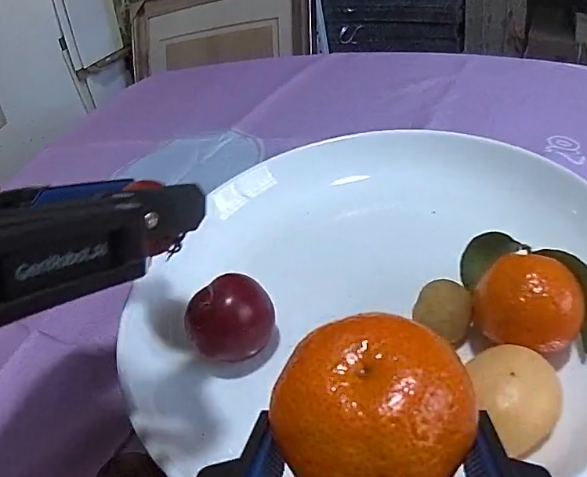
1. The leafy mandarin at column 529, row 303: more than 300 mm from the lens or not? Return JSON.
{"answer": false}
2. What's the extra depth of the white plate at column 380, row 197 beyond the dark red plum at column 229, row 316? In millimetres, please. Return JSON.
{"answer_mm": 94}
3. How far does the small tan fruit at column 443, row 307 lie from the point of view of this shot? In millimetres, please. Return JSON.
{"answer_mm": 195}
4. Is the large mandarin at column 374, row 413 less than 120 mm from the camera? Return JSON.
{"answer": true}
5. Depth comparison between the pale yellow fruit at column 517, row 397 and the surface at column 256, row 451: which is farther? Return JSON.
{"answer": "pale yellow fruit at column 517, row 397"}
